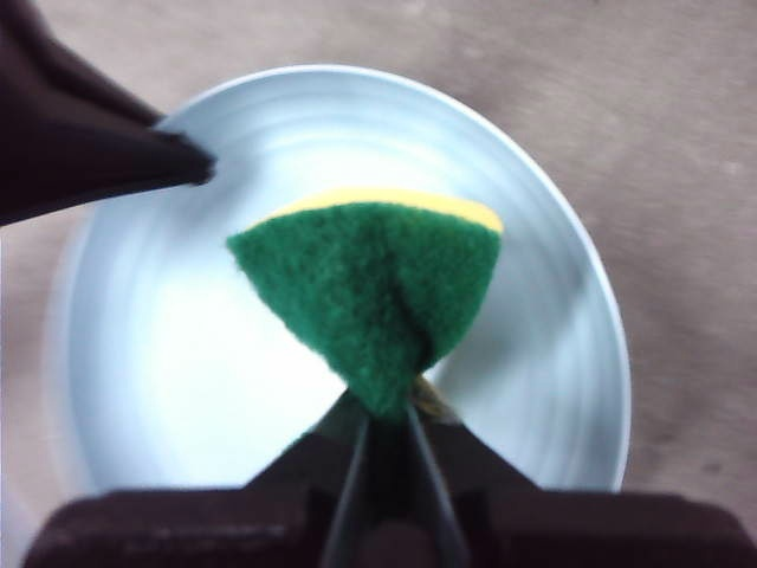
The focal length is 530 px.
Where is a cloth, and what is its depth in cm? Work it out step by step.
Location: (373, 290)
Edge pixels: (301, 341), (435, 211)
Span in pixels = sqrt((435 - 301)^2 + (341 - 211)^2) = 187 px
Physical span ≈ 4.0 cm
Depth = focal length * physical span / span in pixels = 530 * 4.0 / 187 = 11.3 cm
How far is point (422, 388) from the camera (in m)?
0.120
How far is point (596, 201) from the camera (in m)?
0.318
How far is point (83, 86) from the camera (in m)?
0.189
